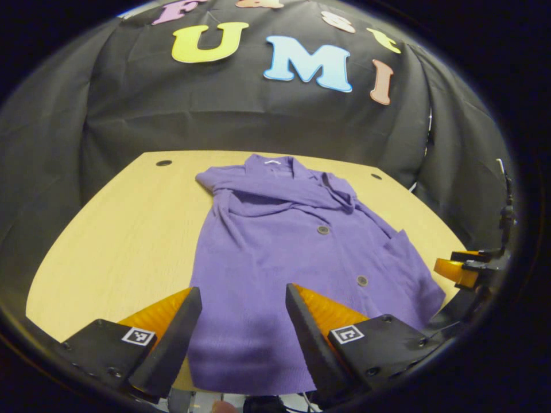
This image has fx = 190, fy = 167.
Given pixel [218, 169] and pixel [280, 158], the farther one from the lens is pixel [280, 158].
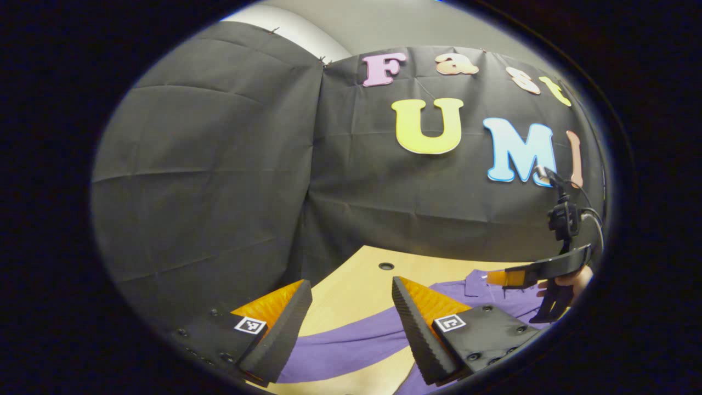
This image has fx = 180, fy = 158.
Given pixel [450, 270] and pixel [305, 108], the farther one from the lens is pixel [305, 108].
